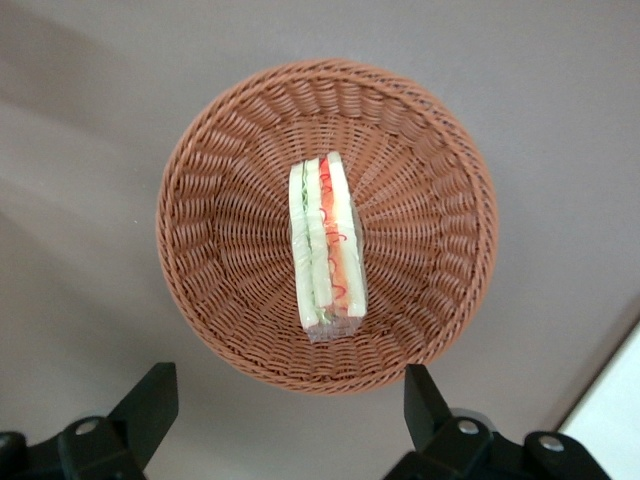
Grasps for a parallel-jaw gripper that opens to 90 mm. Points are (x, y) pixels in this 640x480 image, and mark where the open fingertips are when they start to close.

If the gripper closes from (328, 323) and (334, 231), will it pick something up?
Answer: No

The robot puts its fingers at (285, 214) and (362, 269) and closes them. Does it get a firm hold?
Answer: No

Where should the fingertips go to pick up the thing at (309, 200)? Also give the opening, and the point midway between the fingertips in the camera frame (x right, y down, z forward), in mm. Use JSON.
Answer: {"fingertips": [[278, 249], [370, 234]], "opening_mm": 72, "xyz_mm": [1, -2, 296]}

